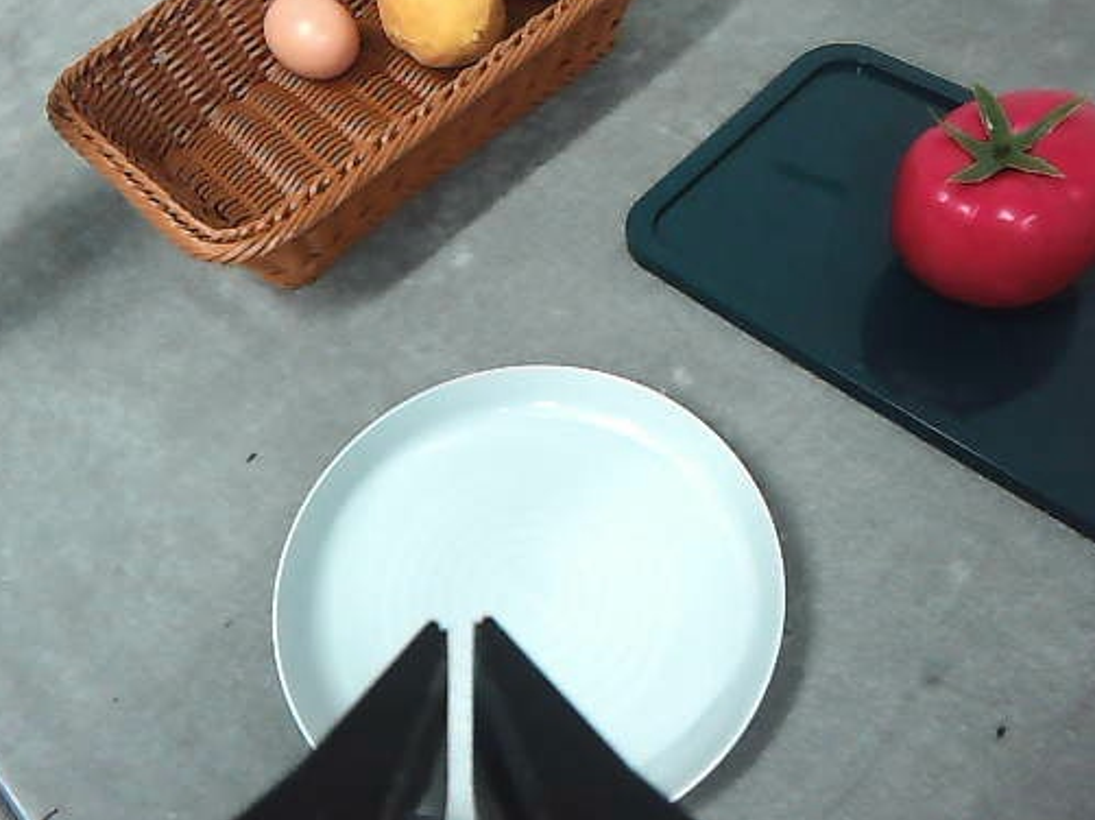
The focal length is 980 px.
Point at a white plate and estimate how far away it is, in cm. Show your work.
Pixel: (561, 504)
Edges: (275, 656), (776, 538)
Apparent size = sqrt((776 - 275)**2 + (656 - 538)**2) = 515 px
True size ~ 18.7 cm
Depth = focal length * true size / apparent size = 980 * 18.7 / 515 = 35.6 cm
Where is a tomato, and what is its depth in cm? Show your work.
Pixel: (1013, 190)
Edges: (1010, 307), (1017, 93)
Apparent size = sqrt((1017 - 1010)**2 + (307 - 93)**2) = 214 px
True size ~ 7.9 cm
Depth = focal length * true size / apparent size = 980 * 7.9 / 214 = 36.2 cm
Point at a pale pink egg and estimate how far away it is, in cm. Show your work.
Pixel: (310, 31)
Edges: (266, 12), (356, 57)
Apparent size = sqrt((356 - 266)**2 + (57 - 12)**2) = 101 px
True size ~ 5.1 cm
Depth = focal length * true size / apparent size = 980 * 5.1 / 101 = 49.5 cm
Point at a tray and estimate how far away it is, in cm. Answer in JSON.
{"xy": [766, 223], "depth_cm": 44.0}
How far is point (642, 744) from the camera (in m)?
0.332
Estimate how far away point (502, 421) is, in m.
0.410
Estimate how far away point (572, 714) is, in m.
0.096
